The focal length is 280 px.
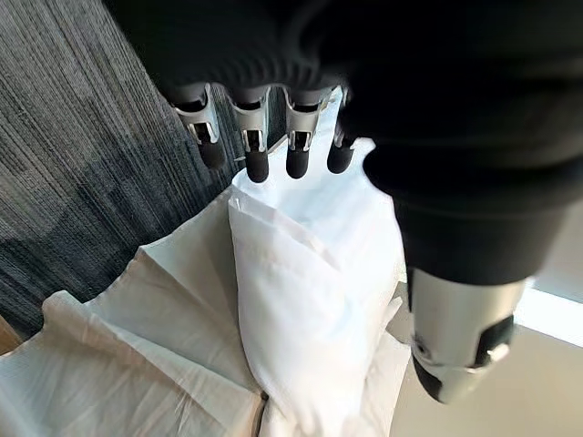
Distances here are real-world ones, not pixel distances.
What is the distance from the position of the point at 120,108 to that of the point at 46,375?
1.618ft

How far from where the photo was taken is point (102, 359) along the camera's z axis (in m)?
0.33

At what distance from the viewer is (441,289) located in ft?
0.22

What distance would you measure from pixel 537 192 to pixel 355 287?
0.33 m

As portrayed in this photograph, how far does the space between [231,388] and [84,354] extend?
0.617ft

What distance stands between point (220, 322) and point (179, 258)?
0.13 meters

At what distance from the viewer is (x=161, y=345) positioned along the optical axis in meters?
0.34

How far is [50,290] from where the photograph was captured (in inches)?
23.70

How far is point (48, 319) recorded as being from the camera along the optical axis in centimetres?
36.6

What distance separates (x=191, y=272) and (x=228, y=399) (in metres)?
0.17

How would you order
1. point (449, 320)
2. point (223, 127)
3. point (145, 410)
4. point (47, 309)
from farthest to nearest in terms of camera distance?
1. point (223, 127)
2. point (47, 309)
3. point (145, 410)
4. point (449, 320)

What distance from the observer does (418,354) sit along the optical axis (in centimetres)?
8.7

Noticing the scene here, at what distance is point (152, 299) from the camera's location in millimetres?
383

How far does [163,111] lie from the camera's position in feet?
2.14

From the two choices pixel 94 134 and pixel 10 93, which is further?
pixel 94 134

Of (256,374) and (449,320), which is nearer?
(449,320)

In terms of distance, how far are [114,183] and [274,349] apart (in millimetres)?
547

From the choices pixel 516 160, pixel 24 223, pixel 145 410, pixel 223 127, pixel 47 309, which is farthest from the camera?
pixel 223 127

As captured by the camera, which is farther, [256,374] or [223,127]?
[223,127]

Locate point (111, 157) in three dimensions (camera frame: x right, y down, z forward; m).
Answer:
(-0.390, -0.163, 0.600)

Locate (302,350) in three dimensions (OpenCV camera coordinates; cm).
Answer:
(0.6, 12.5, 30.6)

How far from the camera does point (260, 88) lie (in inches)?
4.48

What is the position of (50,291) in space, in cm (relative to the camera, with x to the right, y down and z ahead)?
(-52.2, 12.1, 60.3)
